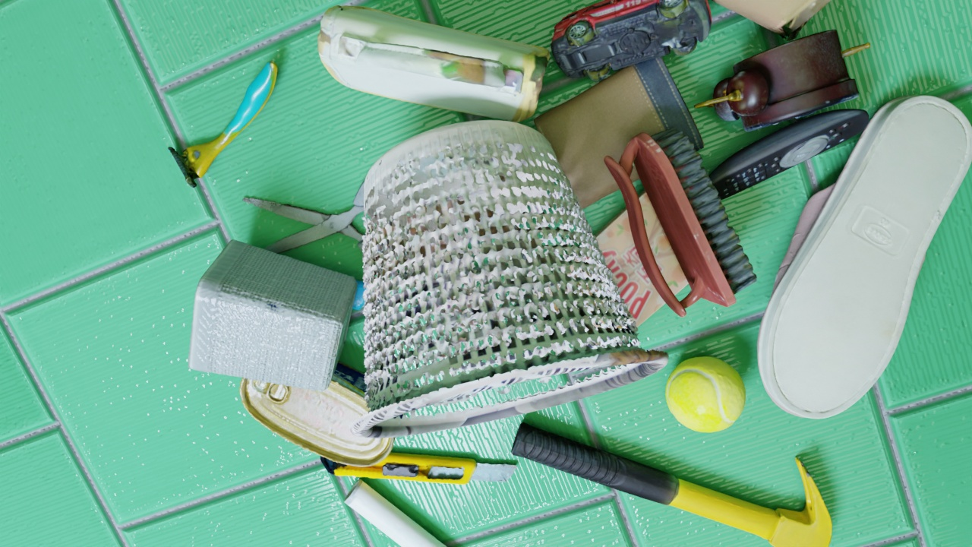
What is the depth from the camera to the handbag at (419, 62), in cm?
50.6
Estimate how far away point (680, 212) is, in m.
0.510
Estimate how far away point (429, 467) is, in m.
0.662
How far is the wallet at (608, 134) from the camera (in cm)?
57.4
